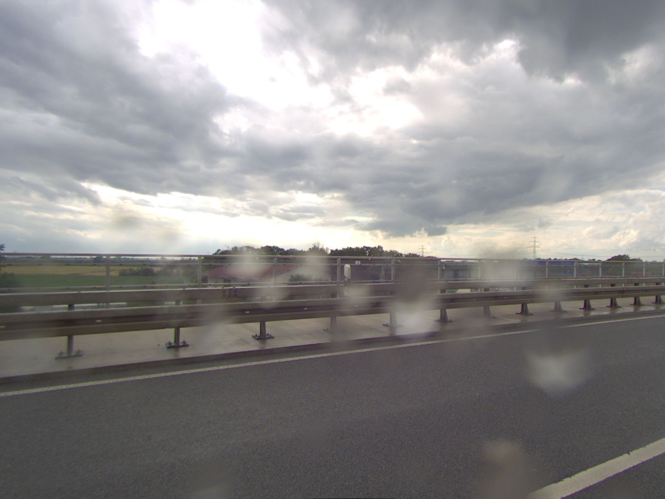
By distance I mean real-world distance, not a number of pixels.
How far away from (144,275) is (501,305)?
875cm

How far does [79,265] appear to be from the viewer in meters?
8.50

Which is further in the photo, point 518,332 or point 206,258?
point 206,258

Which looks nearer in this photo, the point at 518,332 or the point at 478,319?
the point at 518,332

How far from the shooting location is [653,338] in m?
7.06

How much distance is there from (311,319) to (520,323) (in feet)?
14.5

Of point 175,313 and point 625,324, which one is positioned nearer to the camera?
point 175,313

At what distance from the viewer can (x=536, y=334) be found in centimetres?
729

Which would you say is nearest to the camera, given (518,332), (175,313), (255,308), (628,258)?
(175,313)

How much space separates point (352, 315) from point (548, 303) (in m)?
6.11

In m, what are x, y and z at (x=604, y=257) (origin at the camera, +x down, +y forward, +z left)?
(0.32, 17.16, -11.81)

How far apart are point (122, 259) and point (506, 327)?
805 centimetres

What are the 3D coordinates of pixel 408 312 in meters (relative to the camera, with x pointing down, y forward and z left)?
(1.40, 9.30, -1.75)

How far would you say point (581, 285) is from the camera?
413 inches

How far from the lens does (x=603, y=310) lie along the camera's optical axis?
10.2m

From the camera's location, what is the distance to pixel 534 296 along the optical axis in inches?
380

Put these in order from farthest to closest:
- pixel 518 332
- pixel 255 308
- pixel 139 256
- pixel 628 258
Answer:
1. pixel 628 258
2. pixel 139 256
3. pixel 518 332
4. pixel 255 308

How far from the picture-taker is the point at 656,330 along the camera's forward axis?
7738mm

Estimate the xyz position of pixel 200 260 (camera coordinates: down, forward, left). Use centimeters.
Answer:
(25, 954, 300)

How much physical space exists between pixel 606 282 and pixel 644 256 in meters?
10.4

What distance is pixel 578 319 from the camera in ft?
30.1

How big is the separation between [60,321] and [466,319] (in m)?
7.05

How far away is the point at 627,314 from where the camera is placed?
989 centimetres
